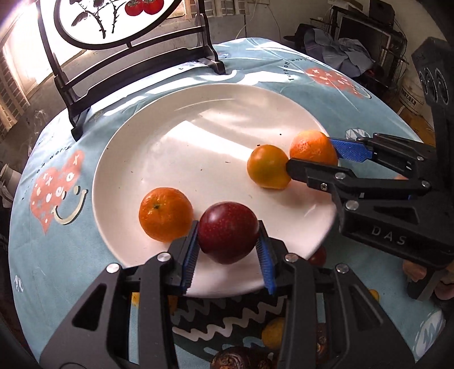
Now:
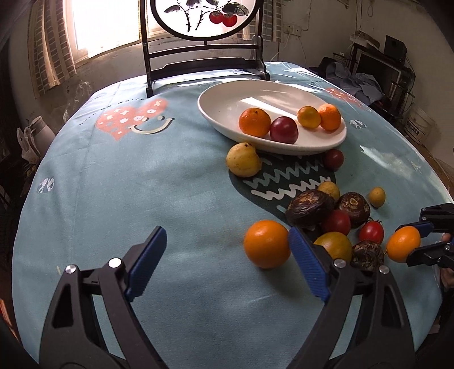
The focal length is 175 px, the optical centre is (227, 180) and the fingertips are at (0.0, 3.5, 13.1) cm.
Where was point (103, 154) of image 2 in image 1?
[41, 256]
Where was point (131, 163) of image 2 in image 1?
[61, 274]
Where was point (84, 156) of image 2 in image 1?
[30, 254]
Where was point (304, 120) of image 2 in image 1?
[261, 180]
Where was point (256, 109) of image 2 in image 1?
[159, 201]
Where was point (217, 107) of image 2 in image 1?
[130, 163]
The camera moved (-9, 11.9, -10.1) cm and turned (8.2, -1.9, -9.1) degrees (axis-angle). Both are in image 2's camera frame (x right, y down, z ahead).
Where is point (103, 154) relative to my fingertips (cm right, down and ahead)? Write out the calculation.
Same point in image 1: (41, 256)
Lens distortion: too large to triangulate
Estimated depth ≈ 21.1 cm
Right of the camera ≈ -18.3 cm
Down from the camera ≈ -3.8 cm
Offset = (right, down, depth) - fingertips = (-18.3, -3.8, 21.1) - (0.0, 3.5, 13.1) = (-18.3, -7.3, 8.0) cm
Would closing now pinch that exact spot? no
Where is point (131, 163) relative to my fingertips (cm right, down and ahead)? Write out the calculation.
Same point in image 1: (61, 274)
Lens distortion: too large to triangulate
Estimated depth ≈ 20.3 cm
Right of the camera ≈ -12.4 cm
Down from the camera ≈ -2.1 cm
Offset = (right, down, depth) - fingertips = (-12.4, -2.1, 20.3) - (0.0, 3.5, 13.1) = (-12.4, -5.6, 7.2) cm
Would closing now pinch that exact spot? no
